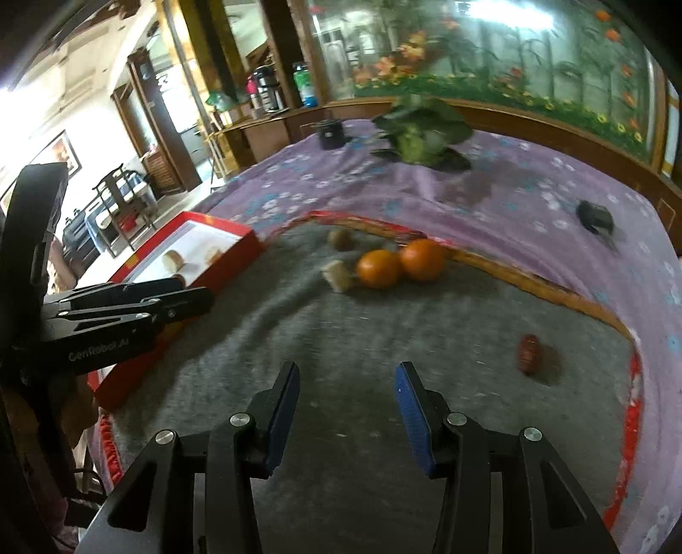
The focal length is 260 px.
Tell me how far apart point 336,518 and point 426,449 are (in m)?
0.095

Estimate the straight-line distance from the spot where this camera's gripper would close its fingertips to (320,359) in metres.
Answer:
0.057

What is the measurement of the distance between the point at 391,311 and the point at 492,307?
7.9 cm

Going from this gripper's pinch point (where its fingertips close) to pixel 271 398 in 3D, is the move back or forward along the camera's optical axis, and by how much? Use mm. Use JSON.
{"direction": "back", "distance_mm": 40}

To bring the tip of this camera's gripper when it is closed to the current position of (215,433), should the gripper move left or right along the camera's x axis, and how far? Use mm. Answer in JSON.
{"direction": "left", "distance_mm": 40}

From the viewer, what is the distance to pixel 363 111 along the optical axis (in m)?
1.104

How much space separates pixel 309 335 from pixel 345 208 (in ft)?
0.565

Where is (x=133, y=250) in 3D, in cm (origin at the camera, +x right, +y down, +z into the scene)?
(-243.8, -61.3, 228.2)

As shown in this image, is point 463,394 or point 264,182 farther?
point 264,182

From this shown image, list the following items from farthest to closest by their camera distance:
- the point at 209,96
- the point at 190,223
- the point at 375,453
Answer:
the point at 209,96, the point at 190,223, the point at 375,453

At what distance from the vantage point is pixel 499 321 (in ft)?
0.557

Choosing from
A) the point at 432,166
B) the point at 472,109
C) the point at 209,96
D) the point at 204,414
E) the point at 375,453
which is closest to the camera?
the point at 375,453

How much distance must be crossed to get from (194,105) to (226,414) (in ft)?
8.222

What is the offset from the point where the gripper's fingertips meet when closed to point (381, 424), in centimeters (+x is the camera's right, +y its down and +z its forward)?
(2.2, 3.7, 1.7)

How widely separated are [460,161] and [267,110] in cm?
166.5

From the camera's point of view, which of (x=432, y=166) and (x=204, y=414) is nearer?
(x=204, y=414)

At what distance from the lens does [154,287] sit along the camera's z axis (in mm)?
166

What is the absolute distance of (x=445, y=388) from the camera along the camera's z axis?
0.152 m

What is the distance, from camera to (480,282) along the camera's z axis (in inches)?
7.62

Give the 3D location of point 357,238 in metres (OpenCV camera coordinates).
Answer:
(0.013, -0.063, 0.252)

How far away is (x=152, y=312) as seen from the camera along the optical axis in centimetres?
11.4

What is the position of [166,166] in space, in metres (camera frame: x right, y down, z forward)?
(-2.573, -1.983, 2.782)

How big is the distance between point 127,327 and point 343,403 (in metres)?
0.131

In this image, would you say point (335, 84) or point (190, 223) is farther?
point (335, 84)

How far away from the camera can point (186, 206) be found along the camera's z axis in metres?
2.613

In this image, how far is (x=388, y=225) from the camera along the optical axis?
0.256 m

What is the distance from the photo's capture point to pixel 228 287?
0.253 meters
